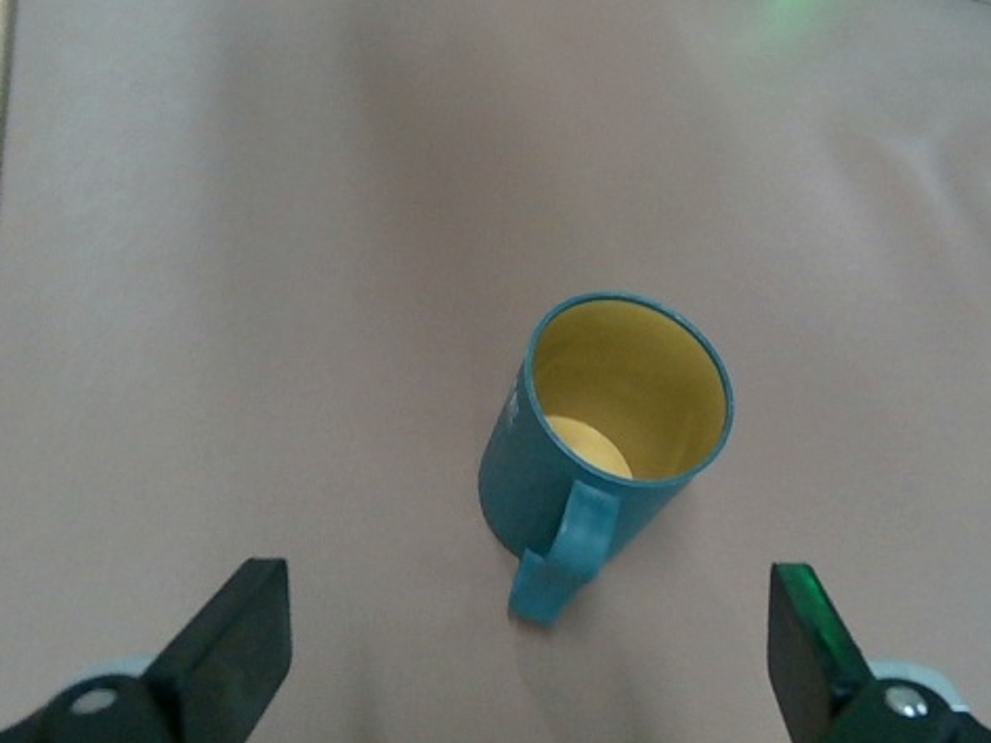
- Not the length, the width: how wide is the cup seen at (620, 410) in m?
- The real-world width of the cup seen at (620, 410) is close to 0.069 m.
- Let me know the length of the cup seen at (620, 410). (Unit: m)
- Based on the photo, the length of the cup seen at (620, 410) is estimated at 0.119 m.
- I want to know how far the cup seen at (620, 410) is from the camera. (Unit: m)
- The camera is separated from the cup seen at (620, 410) by 0.370 m.
